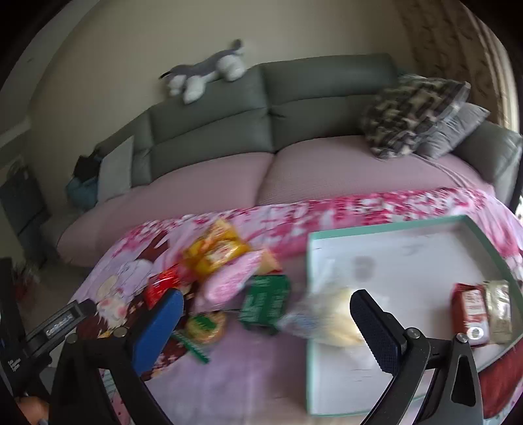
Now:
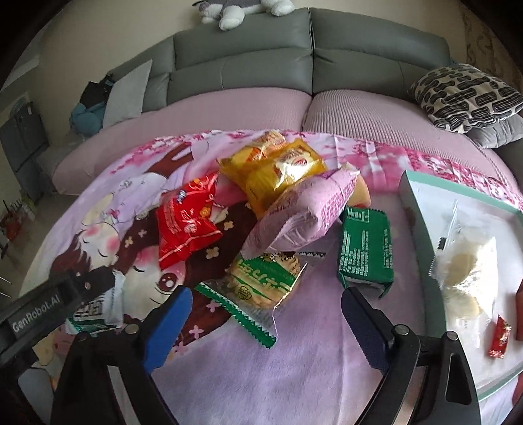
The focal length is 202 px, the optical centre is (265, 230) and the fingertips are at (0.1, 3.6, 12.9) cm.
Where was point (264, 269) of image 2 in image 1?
[203, 321]
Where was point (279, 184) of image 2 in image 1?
[211, 269]
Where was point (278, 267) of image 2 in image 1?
[210, 320]
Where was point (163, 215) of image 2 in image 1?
[148, 294]
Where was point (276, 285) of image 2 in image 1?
[208, 330]
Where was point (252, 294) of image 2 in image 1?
[196, 335]
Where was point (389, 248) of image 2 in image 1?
[274, 303]
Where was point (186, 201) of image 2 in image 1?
[161, 285]
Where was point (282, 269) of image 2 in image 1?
[212, 320]
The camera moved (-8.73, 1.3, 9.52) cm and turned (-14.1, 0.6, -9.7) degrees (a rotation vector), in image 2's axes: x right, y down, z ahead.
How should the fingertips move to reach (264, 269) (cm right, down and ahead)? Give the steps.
In image 1: (203, 321)
Lens distortion: too large to triangulate
Estimated depth ≈ 13.4 cm
Right of the camera = (x - centre x) * depth / focal length = (264 - 265) * 13.4 / 202 = -0.1 cm
Down from the camera = (y - centre y) * depth / focal length = (269 - 230) * 13.4 / 202 = 2.6 cm
From the fingertips = (right, down, depth) - fingertips = (-0.1, 2.6, 13.4) - (0.1, 3.6, 12.9) = (-0.2, -1.0, 0.5) cm
Between the fingers? maybe
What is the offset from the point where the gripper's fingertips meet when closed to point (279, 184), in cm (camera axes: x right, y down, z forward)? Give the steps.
In image 1: (211, 269)
Lens distortion: small
With the camera's turn undone = (211, 269) rotated by (14.1, -0.6, 9.7) degrees = (208, 209)
Disparity in x = 208 - 279 = -71 px
Pixels from centre = 208 - 265 = -57 px
Depth = (focal length * move right - pixels from centre * move ahead) / disparity = (202 * (-8.73) - (-57) * 9.52) / (-71) = (-1763.46 - (-542.64)) / (-71) = -1220.82 / (-71) = 17.2 cm
Right of the camera = (x - centre x) * depth / focal length = (279 - 265) * 17.2 / 202 = 1.2 cm
Down from the camera = (y - centre y) * depth / focal length = (184 - 230) * 17.2 / 202 = -3.9 cm
From the fingertips = (right, down, depth) - fingertips = (1.2, -3.9, 17.2) - (0.1, 3.6, 12.9) = (1.1, -7.5, 4.3) cm
Between the fingers? no
